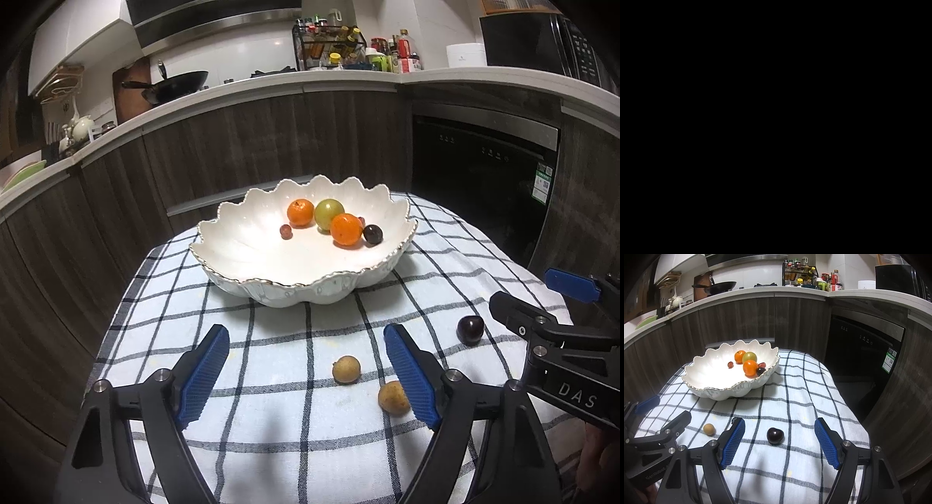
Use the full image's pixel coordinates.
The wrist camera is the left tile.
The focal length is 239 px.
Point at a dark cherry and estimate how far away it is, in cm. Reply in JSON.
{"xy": [470, 329], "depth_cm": 17.5}
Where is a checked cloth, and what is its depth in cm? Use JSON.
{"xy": [291, 427], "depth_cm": 15.1}
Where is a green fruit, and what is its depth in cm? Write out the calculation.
Position in the image: (328, 214)
Edges: (317, 226), (336, 200)
Size in the image = sqrt((336 - 317)^2 + (226 - 200)^2) = 32 px
Real size: about 4.9 cm
Distance from the camera = focal length * real size / size in the image = 239 * 4.9 / 32 = 36.6 cm
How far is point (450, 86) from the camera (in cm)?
45.2
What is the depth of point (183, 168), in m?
0.721
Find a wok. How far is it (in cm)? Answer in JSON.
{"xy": [178, 83], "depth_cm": 66.6}
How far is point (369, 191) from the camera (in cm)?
35.9
